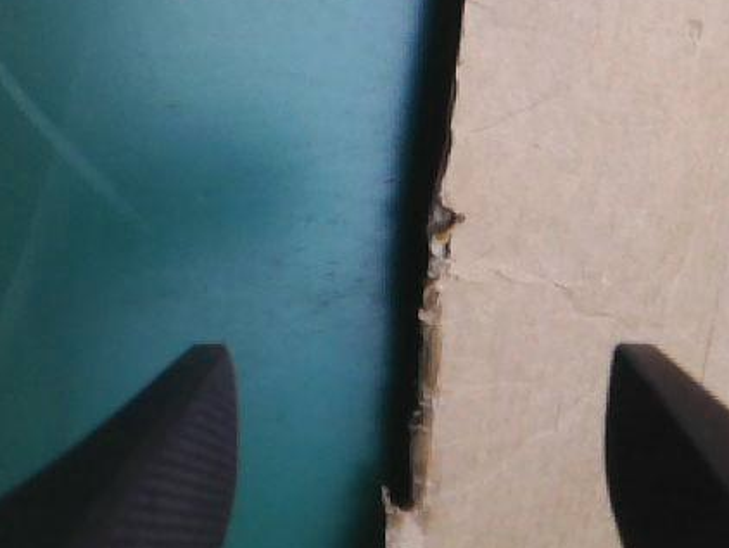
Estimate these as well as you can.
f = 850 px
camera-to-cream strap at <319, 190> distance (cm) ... cream strap not visible
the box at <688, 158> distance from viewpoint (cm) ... 22.0
